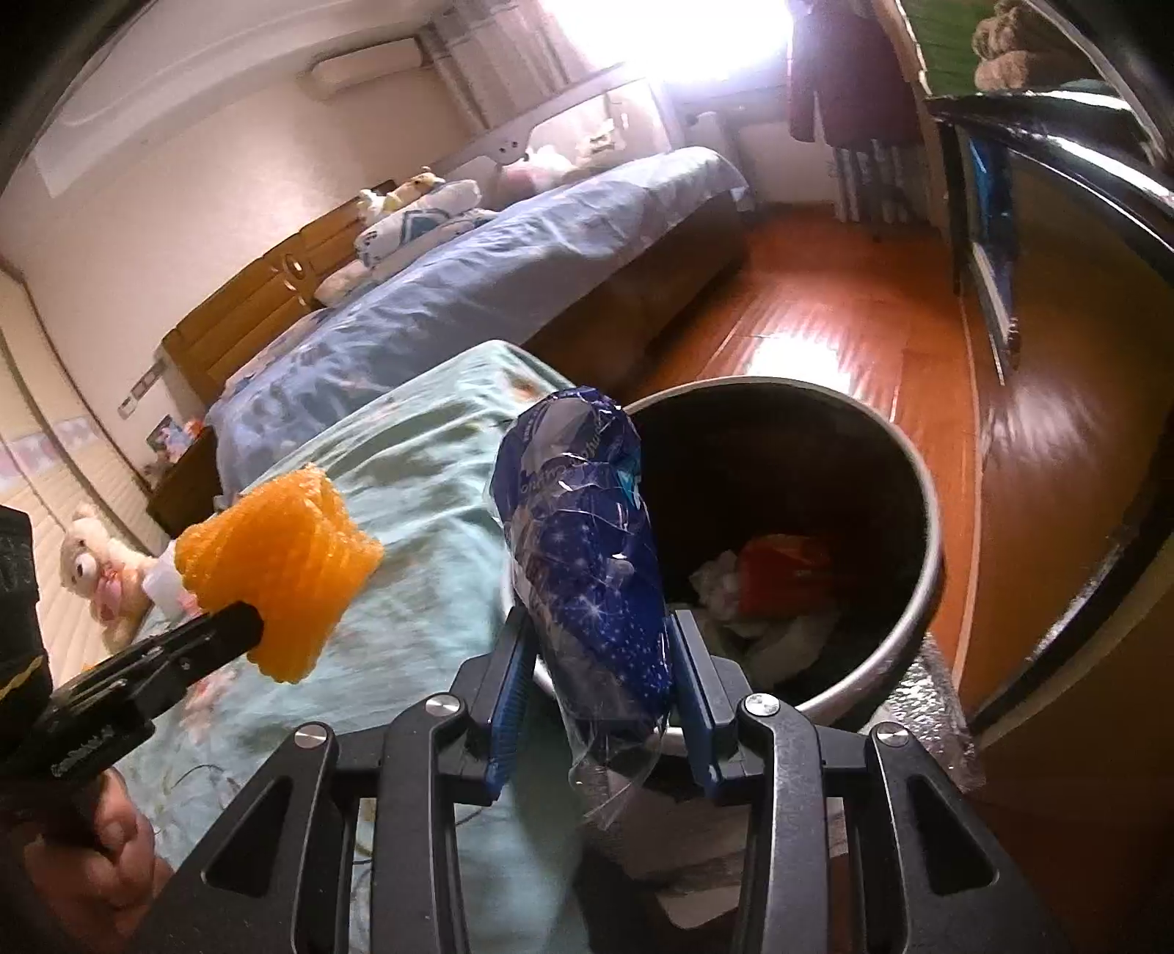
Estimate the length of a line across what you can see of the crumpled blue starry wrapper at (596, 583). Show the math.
Actual span ≈ 3.7 cm
Edges: (515, 596), (660, 574)
Span in pixels = sqrt((660 - 515)^2 + (596 - 574)^2) = 147 px
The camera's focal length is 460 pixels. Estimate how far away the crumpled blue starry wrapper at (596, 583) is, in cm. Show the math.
Depth = focal length * actual span / span in pixels = 460 * 3.7 / 147 = 11.6 cm
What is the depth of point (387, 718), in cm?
15.6
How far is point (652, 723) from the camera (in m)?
0.094
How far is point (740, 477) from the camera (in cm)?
27.5
